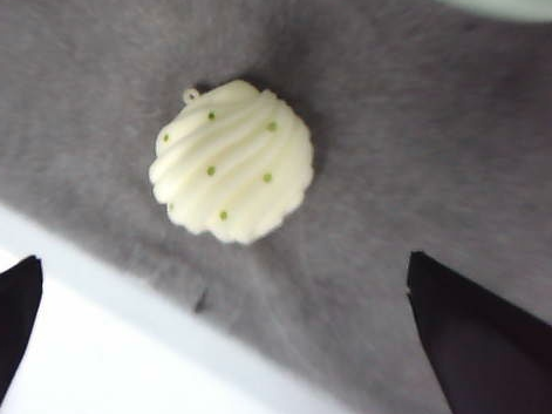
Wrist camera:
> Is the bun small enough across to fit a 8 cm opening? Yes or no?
yes
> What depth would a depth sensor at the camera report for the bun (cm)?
17.1
